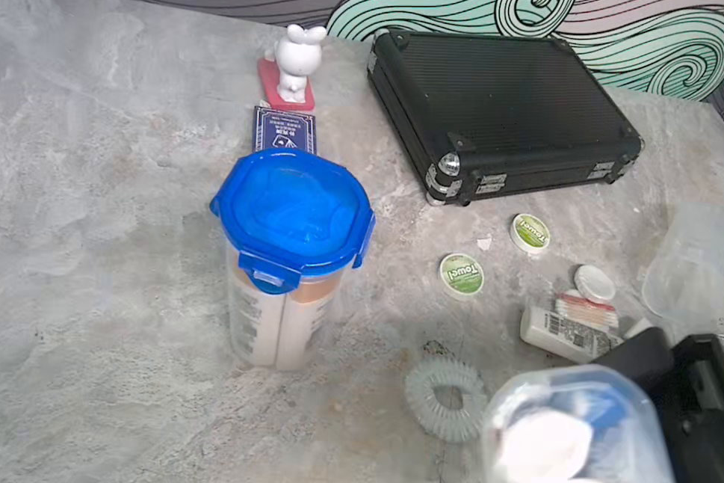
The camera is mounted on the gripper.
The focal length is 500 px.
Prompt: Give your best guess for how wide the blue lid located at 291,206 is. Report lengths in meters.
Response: Approximately 0.084 m.

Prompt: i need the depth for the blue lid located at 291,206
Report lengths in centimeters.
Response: Approximately 28.8 cm.

